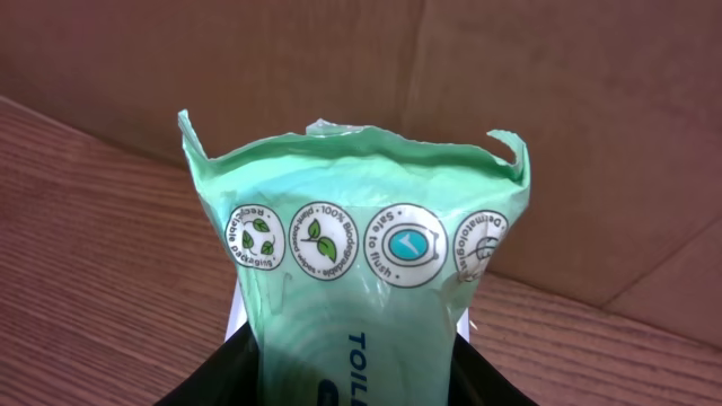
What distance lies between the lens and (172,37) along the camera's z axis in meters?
0.205

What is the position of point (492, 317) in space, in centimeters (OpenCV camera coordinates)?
(7.8, 6.8, 21.2)

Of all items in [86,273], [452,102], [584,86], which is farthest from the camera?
[86,273]

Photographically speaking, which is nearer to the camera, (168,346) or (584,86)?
(584,86)

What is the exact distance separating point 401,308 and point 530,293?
7.47 inches

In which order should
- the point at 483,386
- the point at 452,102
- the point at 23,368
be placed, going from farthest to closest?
the point at 23,368
the point at 452,102
the point at 483,386

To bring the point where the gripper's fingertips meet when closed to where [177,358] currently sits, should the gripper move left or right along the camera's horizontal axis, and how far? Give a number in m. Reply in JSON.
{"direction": "left", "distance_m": 0.095}

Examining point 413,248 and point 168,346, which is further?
point 168,346

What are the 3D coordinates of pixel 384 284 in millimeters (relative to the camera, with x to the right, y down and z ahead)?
(5, 15, 65)

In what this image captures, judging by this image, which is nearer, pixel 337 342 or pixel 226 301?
pixel 337 342

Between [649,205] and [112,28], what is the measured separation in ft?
1.004

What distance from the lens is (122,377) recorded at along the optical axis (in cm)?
18.4

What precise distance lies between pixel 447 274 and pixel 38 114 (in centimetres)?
39.3

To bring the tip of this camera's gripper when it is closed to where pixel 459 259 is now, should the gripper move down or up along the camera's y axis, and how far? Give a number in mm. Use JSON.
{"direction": "up", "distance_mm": 24}

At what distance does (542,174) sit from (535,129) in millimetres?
26

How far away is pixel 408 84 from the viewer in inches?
6.51

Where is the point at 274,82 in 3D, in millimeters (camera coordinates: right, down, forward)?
(-45, -64, 197)

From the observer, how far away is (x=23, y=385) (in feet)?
0.590

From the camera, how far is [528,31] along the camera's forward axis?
5.18 inches

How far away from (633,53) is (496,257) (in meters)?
0.133

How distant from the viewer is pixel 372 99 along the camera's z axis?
17.9cm

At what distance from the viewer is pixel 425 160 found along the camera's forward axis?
0.228 feet

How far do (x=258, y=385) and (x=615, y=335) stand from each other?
0.222 meters

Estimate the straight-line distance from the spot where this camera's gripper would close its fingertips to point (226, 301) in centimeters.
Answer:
14.2

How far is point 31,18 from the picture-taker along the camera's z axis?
0.249m

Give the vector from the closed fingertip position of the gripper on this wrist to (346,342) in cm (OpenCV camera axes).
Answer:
(-0.2, -0.9, -2.9)

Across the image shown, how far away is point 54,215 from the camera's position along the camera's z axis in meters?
0.244
